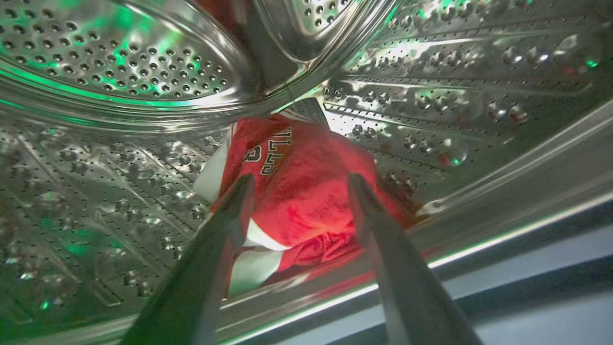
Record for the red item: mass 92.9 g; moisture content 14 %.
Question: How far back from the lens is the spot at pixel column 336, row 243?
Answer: About 6.9 inches.

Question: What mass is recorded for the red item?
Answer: The recorded mass of the red item is 92.9 g.

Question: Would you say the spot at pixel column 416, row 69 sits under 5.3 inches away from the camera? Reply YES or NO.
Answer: NO

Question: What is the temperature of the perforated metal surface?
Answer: The temperature of the metal surface cannot be determined from the photo.

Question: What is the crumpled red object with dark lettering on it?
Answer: It is a piece of clothing.

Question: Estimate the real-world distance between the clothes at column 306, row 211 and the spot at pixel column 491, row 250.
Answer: About 4.3 inches apart.

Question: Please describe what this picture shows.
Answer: A two-fingered gripper is positioned in front of a crumpled red and white garment lying inside a shiny, perforated metal drum like that of a washing machine.

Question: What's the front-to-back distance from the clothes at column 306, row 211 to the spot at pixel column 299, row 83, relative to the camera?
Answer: Roughly 8.2 inches farther from the camera.

